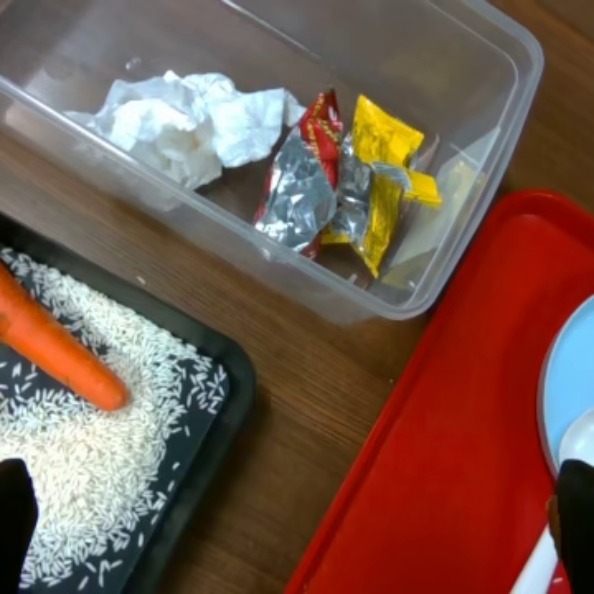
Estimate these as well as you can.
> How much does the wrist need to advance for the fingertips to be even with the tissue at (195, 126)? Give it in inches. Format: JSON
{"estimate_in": 8.9}
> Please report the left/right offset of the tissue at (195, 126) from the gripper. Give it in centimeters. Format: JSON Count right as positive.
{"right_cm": -5.4}
